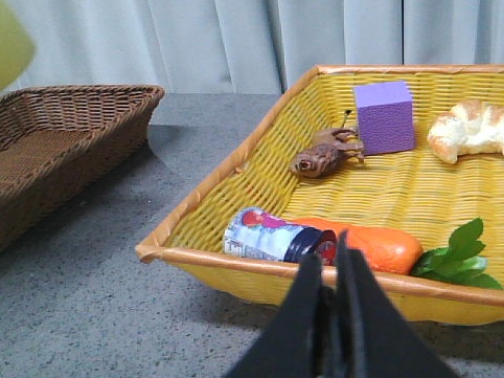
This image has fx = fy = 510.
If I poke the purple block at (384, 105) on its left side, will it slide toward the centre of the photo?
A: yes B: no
B
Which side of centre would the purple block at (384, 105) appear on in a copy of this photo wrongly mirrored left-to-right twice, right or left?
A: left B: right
B
